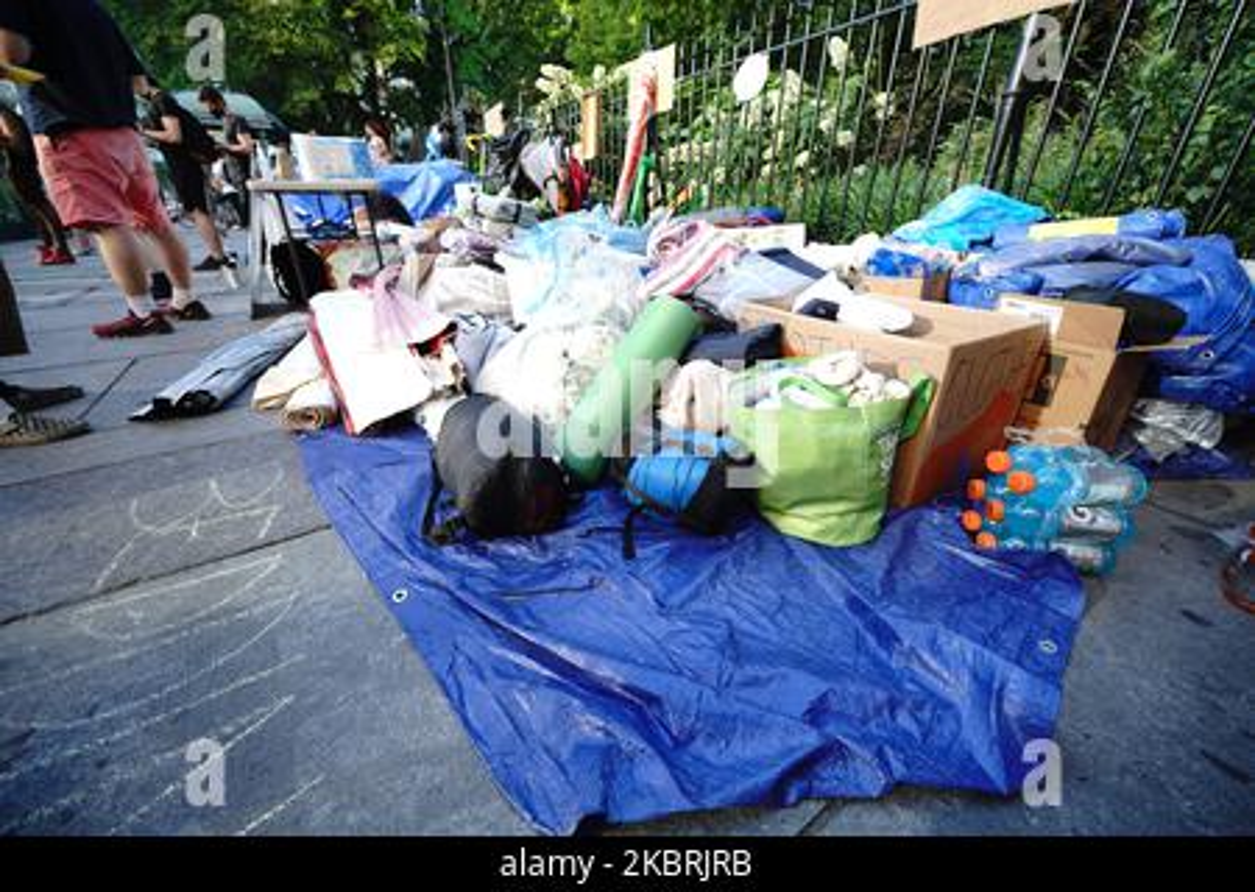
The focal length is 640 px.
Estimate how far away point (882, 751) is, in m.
0.657
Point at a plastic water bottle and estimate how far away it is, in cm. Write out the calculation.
Position in the image: (1066, 478)
Edge pixels: (988, 464), (1144, 486)
Apparent span = √((1144 − 988)² + (486 − 464)²) = 158 px
Real span ≈ 22.5 cm
Depth = focal length × real span ÷ apparent span = 640 × 22.5 ÷ 158 = 91.1 cm
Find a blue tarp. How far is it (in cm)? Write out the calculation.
Position in the image: (709, 648)
Edge pixels: (386, 603), (1055, 698)
Apparent span = √((1055 − 386)² + (698 − 603)²) = 676 px
Real span ≈ 81.7 cm
Depth = focal length × real span ÷ apparent span = 640 × 81.7 ÷ 676 = 77.3 cm
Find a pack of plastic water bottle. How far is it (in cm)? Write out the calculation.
Position in the image: (1055, 503)
Edge pixels: (969, 497), (1144, 497)
Apparent span = 1144 − 969 = 175 px
Real span ≈ 25.0 cm
Depth = focal length × real span ÷ apparent span = 640 × 25.0 ÷ 175 = 91.4 cm
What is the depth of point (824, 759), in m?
0.656
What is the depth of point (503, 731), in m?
0.681
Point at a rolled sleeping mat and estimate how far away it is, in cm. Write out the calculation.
Position in the image: (626, 386)
Edge pixels: (567, 469), (681, 302)
Apparent span = √((681 − 567)² + (469 − 302)²) = 202 px
Real span ≈ 34.5 cm
Depth = focal length × real span ÷ apparent span = 640 × 34.5 ÷ 202 = 109.3 cm
